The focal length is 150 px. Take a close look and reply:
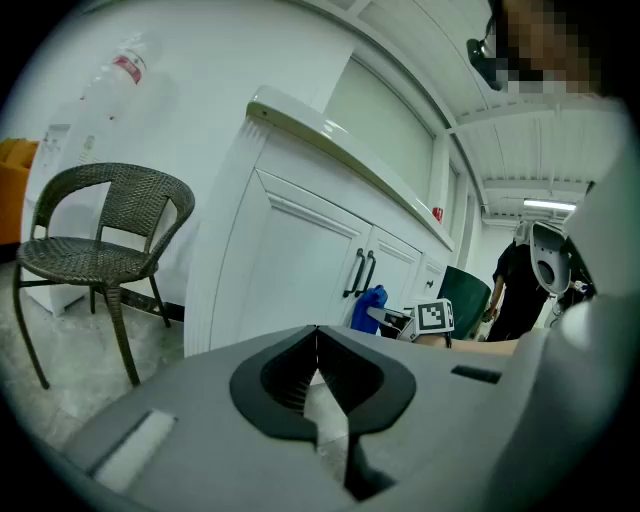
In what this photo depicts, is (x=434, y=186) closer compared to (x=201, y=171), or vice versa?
(x=201, y=171)

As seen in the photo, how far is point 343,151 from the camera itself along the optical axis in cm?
25.8

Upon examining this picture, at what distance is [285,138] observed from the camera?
0.23 m

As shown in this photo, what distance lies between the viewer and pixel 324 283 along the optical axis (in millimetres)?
328

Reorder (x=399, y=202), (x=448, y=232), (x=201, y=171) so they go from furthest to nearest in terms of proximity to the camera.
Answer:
(x=448, y=232), (x=201, y=171), (x=399, y=202)

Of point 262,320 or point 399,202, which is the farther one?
point 399,202

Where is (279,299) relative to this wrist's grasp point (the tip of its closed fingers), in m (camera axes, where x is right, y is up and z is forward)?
(-0.082, -0.038, 0.176)

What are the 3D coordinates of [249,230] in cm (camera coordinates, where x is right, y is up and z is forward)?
(-11.2, 3.8, 23.7)

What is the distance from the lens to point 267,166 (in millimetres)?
229

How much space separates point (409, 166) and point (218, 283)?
1.90 meters

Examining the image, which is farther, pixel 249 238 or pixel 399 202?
pixel 399 202

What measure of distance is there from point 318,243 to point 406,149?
5.832ft

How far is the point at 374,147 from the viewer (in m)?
1.11

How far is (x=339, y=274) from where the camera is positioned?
34.2cm

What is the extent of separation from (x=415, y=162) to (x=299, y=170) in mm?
1859

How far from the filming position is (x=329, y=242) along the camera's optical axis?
1.037 feet

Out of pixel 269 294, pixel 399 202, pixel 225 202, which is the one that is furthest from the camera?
pixel 399 202

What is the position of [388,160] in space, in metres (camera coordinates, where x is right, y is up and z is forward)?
(0.663, 0.867, 1.205)

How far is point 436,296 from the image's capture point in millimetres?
667

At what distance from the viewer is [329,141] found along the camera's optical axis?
0.788ft

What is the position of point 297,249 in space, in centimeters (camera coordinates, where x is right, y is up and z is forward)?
(-3.8, 0.7, 28.6)

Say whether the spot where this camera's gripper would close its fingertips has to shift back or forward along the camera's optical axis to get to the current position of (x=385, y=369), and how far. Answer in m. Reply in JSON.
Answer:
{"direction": "back", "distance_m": 0.057}

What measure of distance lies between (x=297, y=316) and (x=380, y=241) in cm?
27.9

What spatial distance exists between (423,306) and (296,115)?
16.55 inches

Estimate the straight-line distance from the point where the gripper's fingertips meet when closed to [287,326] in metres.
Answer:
0.23

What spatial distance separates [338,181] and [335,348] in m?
0.30

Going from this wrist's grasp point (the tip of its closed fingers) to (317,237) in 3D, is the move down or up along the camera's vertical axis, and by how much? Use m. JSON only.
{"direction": "up", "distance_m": 0.085}
